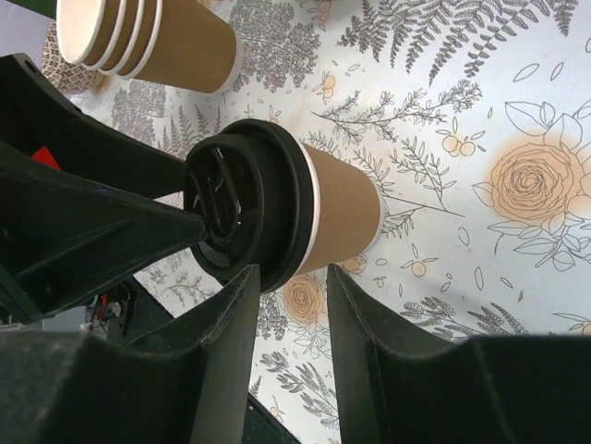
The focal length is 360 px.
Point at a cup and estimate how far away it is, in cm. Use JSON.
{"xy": [283, 207], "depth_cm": 15.7}
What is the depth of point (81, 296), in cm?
16.1
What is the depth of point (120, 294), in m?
0.49
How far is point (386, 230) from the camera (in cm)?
23.8
